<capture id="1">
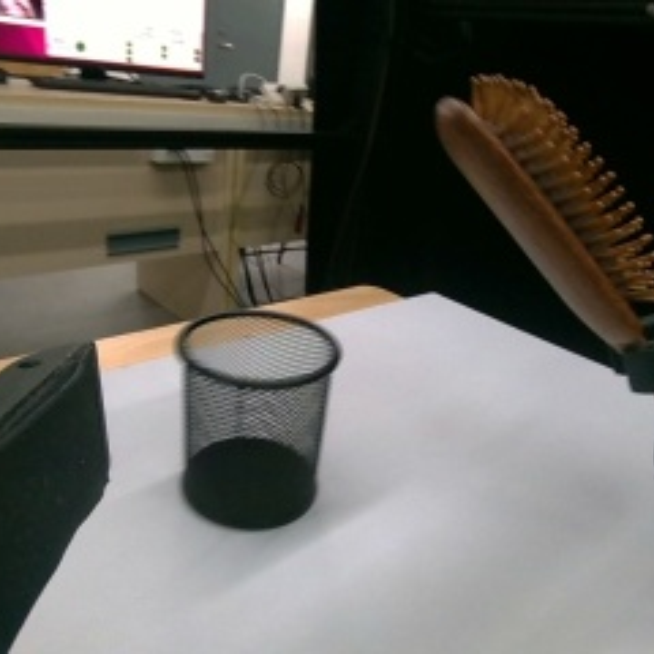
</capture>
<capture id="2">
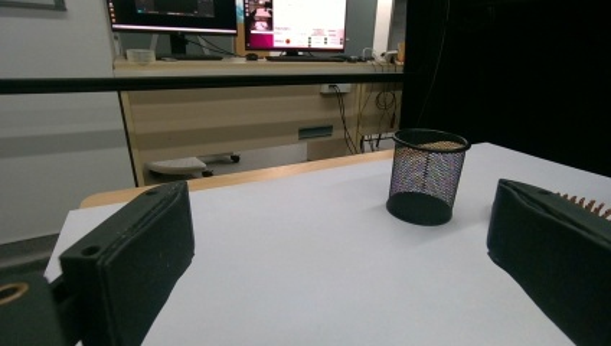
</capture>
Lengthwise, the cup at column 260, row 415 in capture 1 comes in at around 5.0 inches.
